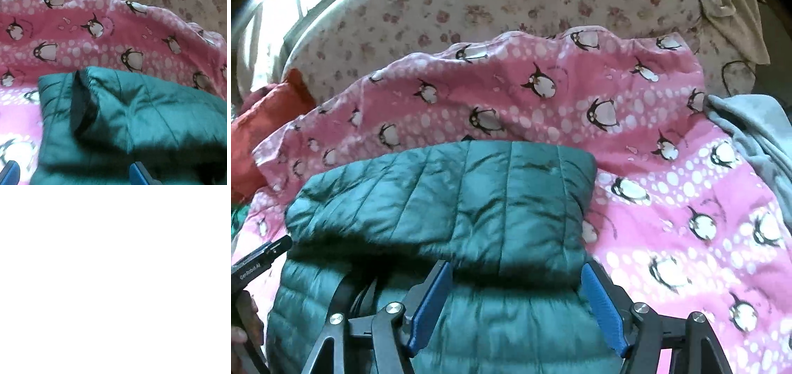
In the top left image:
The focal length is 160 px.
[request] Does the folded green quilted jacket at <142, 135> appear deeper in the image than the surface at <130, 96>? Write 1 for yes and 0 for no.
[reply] 0
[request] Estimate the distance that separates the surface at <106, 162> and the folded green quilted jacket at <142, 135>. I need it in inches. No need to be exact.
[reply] About 2 in
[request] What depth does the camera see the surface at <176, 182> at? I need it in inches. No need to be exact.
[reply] About 6 in
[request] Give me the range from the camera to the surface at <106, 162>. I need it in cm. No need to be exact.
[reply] About 15 cm
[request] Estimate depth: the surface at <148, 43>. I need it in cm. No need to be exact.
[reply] About 36 cm
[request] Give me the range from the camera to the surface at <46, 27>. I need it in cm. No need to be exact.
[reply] About 32 cm
